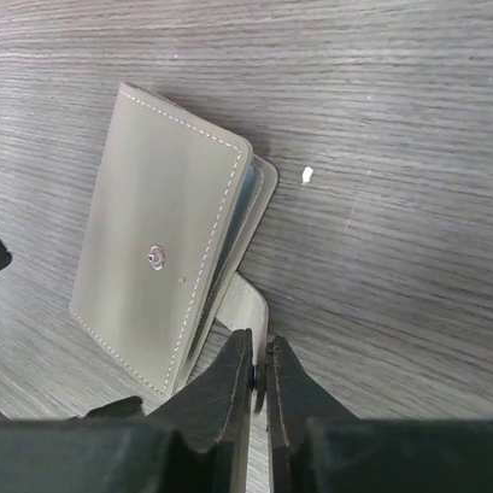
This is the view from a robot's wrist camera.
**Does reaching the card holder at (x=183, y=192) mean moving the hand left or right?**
left

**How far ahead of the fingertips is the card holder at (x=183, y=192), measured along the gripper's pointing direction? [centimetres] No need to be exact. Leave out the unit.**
5

